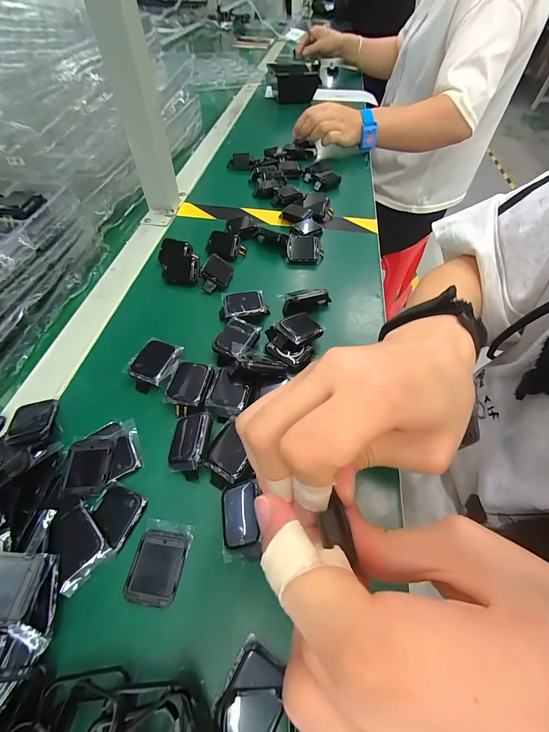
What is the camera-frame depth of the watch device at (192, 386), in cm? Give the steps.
Edges: (197, 363), (177, 416)
Real size parallel to the image plane ≈ 5.0 cm
Size in the image = √((197 − 177)² + (416 − 363)²) = 57 px
Focal length ≈ 300 px
Depth = focal length × real size ÷ size in the image = 300 × 5.0 ÷ 57 = 26.3 cm
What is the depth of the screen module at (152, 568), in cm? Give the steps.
Edges: (167, 531), (145, 605)
Real size parallel to the image plane ≈ 5.2 cm
Size in the image = √((167 − 145)² + (605 − 531)²) = 77 px
Depth = focal length × real size ÷ size in the image = 300 × 5.2 ÷ 77 = 20.3 cm
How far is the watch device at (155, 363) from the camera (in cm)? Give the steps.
Edges: (180, 347), (140, 392)
Real size parallel to the image plane ≈ 5.7 cm
Size in the image = √((180 − 140)² + (392 − 347)²) = 60 px
Depth = focal length × real size ÷ size in the image = 300 × 5.7 ÷ 60 = 28.5 cm
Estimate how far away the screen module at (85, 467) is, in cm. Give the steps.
Edges: (86, 438), (86, 495)
Real size parallel to the image plane ≈ 4.3 cm
Size in the image = 495 − 438 = 57 px
Depth = focal length × real size ÷ size in the image = 300 × 4.3 ÷ 57 = 22.6 cm
